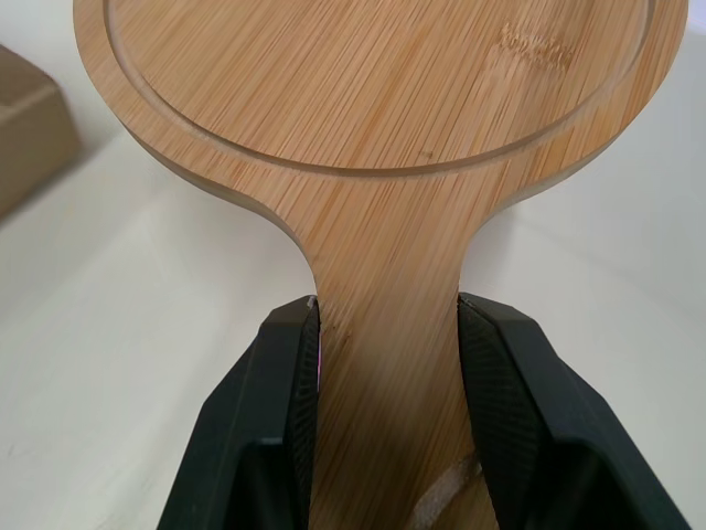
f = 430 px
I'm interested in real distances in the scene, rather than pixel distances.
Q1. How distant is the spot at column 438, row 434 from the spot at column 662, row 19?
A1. 13.5cm

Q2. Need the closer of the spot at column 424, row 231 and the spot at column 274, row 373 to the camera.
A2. the spot at column 274, row 373

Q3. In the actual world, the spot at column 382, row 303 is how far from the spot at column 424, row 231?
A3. 2.0cm

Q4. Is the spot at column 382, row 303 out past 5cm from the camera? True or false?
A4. true

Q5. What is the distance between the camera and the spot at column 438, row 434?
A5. 8.5cm

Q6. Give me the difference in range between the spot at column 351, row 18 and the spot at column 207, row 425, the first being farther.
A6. 6.5cm

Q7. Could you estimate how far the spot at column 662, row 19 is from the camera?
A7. 12.5cm

